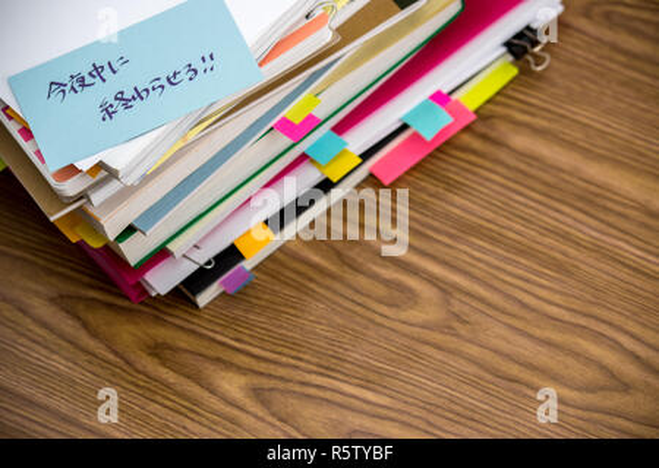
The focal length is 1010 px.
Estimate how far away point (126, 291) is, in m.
0.621
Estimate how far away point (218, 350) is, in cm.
61.3
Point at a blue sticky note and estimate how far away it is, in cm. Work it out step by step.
Location: (428, 119)
Opposite edges: (403, 117), (451, 120)
Size in pixels = sqrt((451 - 403)**2 + (120 - 117)**2) = 48 px
Real size ~ 3.1 cm
Distance from the camera = focal length * real size / size in pixels = 1010 * 3.1 / 48 = 65.2 cm
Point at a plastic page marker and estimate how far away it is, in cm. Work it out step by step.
Location: (419, 146)
Opposite edges: (375, 176), (469, 110)
Size in pixels = sqrt((469 - 375)**2 + (176 - 110)**2) = 115 px
Real size ~ 7.5 cm
Distance from the camera = focal length * real size / size in pixels = 1010 * 7.5 / 115 = 65.9 cm
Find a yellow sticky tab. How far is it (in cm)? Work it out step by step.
Location: (488, 85)
Opposite edges: (464, 104), (514, 66)
Size in pixels = sqrt((514 - 464)**2 + (104 - 66)**2) = 63 px
Real size ~ 4.2 cm
Distance from the camera = focal length * real size / size in pixels = 1010 * 4.2 / 63 = 67.3 cm
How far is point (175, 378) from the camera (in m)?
0.605
